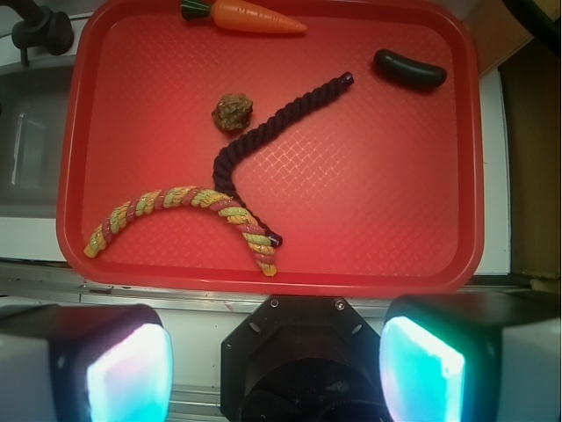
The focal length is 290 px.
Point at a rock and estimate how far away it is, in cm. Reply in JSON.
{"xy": [232, 112], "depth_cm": 26.2}
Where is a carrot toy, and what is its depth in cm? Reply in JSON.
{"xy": [245, 15], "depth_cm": 27.8}
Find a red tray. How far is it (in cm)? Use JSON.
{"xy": [79, 132], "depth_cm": 29.0}
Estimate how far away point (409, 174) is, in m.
0.277
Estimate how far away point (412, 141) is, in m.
0.278
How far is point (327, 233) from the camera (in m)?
0.277
